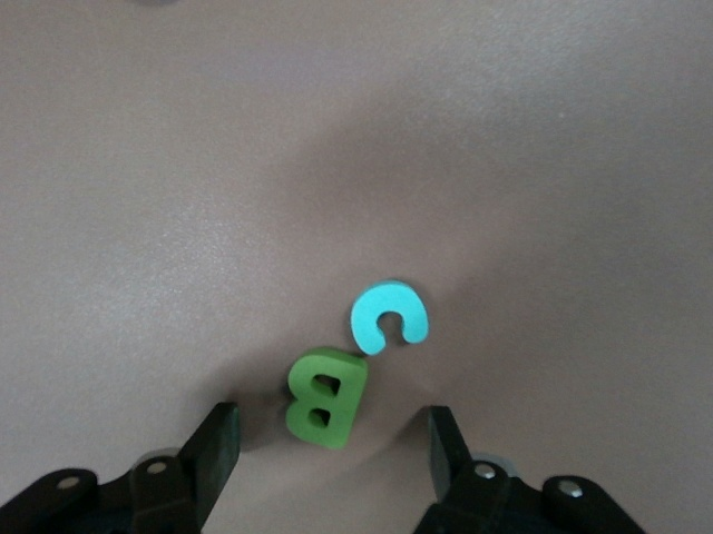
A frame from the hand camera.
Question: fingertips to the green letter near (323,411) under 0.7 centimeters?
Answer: no

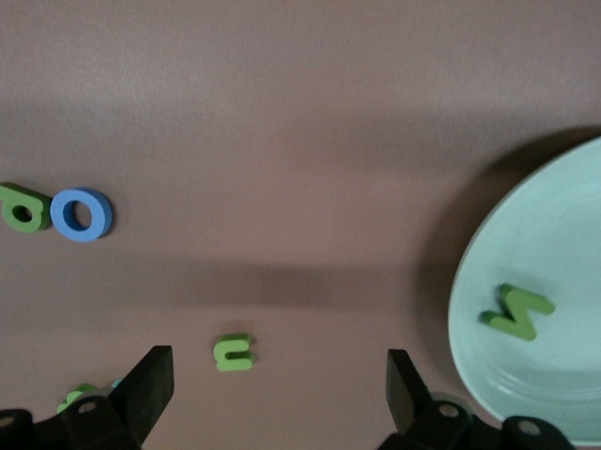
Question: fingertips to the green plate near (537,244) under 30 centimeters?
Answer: yes

